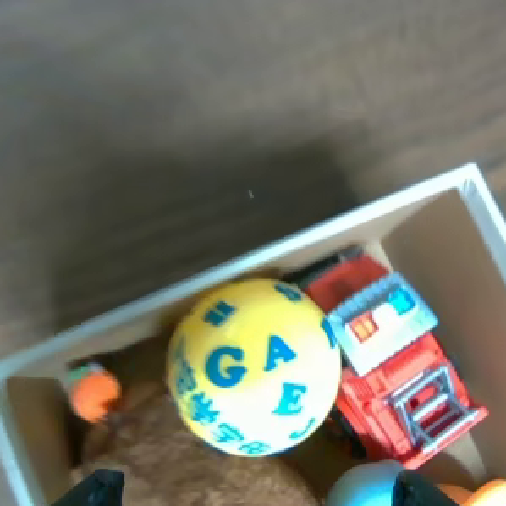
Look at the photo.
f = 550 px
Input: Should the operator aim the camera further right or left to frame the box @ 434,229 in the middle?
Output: right
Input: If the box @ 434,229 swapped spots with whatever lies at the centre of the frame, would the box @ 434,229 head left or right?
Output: left
